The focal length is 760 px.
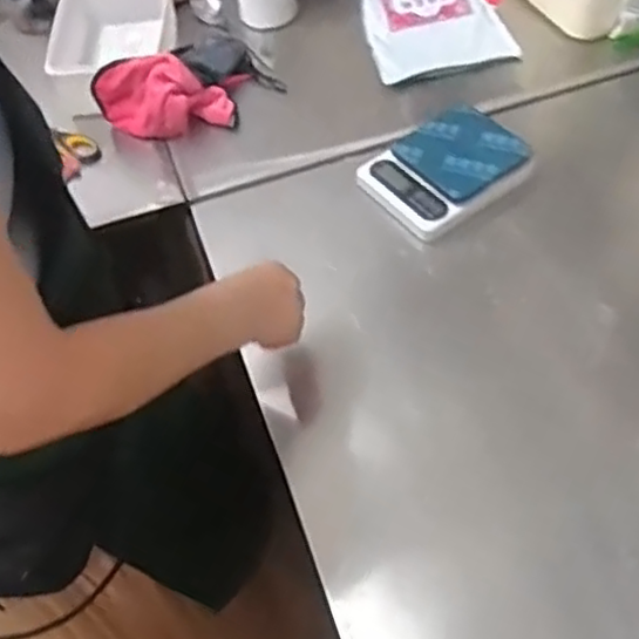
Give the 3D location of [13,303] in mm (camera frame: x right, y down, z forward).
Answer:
(-184, -10, 461)

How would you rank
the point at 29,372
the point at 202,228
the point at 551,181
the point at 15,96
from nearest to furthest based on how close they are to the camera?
the point at 29,372 → the point at 15,96 → the point at 202,228 → the point at 551,181

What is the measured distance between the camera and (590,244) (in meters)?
1.084

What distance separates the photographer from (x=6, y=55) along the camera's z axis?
3.877ft

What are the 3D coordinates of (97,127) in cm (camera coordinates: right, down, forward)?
(-28.9, -25.0, 100.8)

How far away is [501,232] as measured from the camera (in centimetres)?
85.5

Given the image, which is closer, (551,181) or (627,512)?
(627,512)

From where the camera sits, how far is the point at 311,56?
1120 mm

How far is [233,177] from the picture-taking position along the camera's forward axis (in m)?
0.943

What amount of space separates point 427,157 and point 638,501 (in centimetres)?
44.2

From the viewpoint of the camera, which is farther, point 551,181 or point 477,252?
point 551,181

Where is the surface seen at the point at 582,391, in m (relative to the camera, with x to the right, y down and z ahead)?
(0.261, 0.071, 0.746)

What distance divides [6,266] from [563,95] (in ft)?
2.809

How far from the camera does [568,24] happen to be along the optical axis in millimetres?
1038

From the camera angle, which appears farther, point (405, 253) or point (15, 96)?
point (405, 253)

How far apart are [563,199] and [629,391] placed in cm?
43.6

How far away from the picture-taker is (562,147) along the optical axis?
3.554 ft

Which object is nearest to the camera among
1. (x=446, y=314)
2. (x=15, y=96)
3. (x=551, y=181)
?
(x=15, y=96)

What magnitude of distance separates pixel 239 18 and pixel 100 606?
2.731ft

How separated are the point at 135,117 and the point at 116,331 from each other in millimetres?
522

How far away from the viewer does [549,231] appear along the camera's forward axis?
1.109 meters

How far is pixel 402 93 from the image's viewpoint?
3.453 feet

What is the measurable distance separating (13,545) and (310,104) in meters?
0.668
